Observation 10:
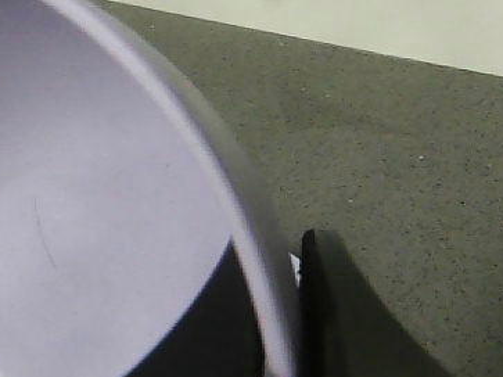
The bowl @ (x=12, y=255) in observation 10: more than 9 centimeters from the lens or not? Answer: yep
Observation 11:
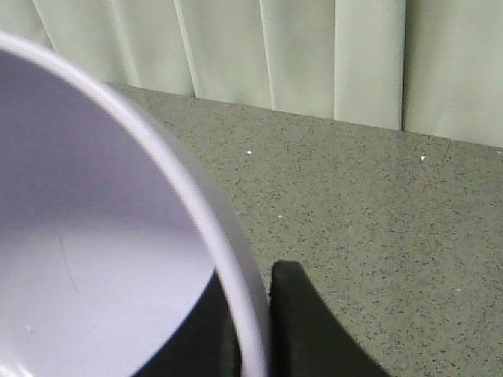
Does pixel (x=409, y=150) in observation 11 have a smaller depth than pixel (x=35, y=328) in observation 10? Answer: nope
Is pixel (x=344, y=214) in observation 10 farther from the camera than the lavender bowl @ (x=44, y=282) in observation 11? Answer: yep
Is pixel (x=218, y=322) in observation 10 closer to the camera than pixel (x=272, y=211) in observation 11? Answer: yep
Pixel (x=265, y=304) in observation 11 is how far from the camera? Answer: 10.1 centimeters
